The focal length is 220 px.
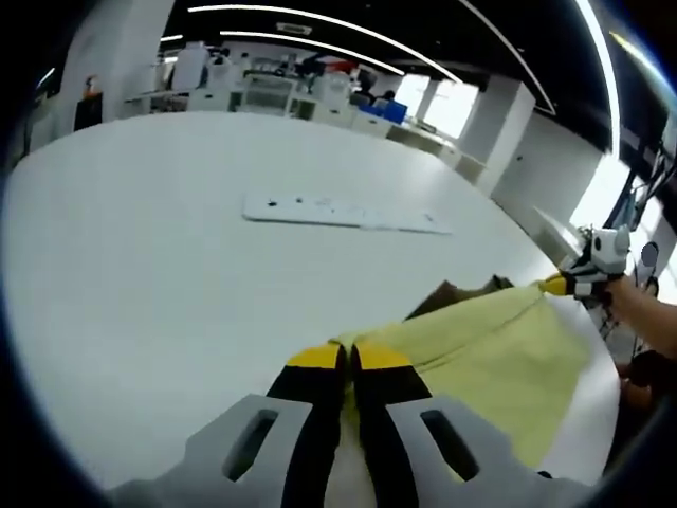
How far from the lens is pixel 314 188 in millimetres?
284

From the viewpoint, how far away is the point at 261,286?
5.93 inches

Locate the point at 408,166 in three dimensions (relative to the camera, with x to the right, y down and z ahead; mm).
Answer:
(159, -216, 543)

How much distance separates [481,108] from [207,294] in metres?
4.739

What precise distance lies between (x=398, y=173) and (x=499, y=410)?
0.456m

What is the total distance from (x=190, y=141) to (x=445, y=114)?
5654 mm

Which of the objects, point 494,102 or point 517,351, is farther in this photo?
point 494,102

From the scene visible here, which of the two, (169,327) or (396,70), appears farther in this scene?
(396,70)

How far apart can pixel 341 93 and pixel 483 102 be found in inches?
125.31

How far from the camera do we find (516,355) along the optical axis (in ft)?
0.451

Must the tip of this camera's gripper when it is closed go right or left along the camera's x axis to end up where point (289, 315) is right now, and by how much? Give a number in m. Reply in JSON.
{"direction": "left", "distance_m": 0.036}

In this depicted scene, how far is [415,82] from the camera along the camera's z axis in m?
4.841

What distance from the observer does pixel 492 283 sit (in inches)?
9.52

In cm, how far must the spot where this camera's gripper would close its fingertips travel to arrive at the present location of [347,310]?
3.5

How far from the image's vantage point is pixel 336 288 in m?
0.172

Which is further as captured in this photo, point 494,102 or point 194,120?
point 494,102

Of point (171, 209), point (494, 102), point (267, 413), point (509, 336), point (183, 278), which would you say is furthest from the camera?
point (494, 102)

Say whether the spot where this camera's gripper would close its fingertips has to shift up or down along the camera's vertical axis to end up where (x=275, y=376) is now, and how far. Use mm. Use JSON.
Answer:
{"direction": "down", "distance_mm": 21}

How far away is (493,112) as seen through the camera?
283.6 cm

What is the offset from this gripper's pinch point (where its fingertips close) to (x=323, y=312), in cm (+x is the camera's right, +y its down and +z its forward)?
(-1.4, -0.7, 2.7)

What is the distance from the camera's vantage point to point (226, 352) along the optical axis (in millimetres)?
107

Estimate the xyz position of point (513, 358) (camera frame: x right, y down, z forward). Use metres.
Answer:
(0.141, 0.092, 0.135)

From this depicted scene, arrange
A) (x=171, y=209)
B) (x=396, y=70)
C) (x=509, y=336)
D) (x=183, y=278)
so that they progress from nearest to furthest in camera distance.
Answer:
(x=183, y=278) < (x=509, y=336) < (x=171, y=209) < (x=396, y=70)

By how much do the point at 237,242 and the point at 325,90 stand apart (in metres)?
2.061

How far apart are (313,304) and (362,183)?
0.803 feet

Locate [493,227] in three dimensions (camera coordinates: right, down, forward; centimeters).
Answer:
(33.0, -5.1, 43.1)

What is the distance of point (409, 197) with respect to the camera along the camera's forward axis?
370mm
